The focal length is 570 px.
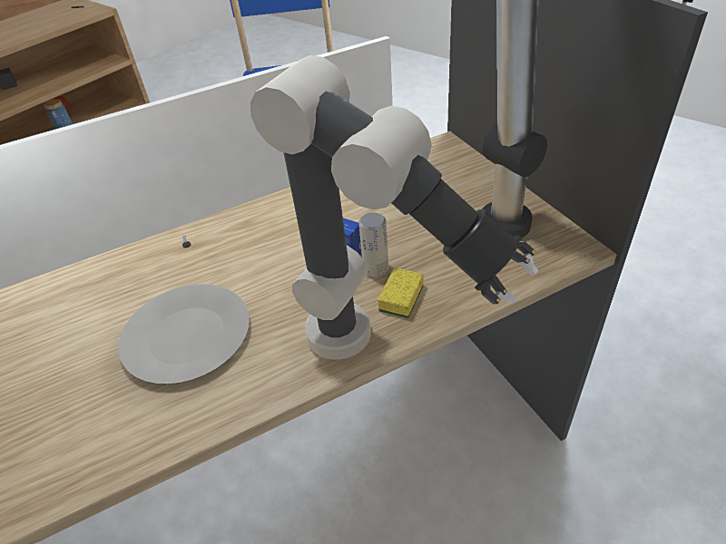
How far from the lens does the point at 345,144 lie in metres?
0.67

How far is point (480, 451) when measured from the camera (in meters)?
1.65

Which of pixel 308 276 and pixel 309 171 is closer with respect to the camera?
pixel 309 171

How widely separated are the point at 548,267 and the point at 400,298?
32.3 centimetres

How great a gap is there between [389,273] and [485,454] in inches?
30.31

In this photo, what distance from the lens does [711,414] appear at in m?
1.68

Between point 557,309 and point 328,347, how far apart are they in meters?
0.70

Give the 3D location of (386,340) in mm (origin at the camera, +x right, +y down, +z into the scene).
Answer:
(43, 126, 1043)

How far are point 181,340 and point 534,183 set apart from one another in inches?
33.54

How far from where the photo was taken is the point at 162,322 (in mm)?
1113

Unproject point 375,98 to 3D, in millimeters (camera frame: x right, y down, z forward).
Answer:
(39, -559, 1816)

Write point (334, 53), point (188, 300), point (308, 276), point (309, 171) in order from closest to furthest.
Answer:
point (309, 171)
point (308, 276)
point (188, 300)
point (334, 53)

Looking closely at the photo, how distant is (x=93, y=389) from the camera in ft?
3.32

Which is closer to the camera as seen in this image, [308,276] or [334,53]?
[308,276]

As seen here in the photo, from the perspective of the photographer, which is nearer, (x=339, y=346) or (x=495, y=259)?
(x=495, y=259)

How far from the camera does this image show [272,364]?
1.02 metres

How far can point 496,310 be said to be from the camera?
3.529 ft

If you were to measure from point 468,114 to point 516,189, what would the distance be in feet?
1.28

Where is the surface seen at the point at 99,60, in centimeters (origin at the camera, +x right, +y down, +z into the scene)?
(-99.5, -80.0, 213.3)

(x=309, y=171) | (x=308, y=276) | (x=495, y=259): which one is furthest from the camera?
(x=308, y=276)

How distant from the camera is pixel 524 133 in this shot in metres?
1.06

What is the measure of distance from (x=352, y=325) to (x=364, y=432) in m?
0.82

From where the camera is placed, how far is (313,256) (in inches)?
34.64
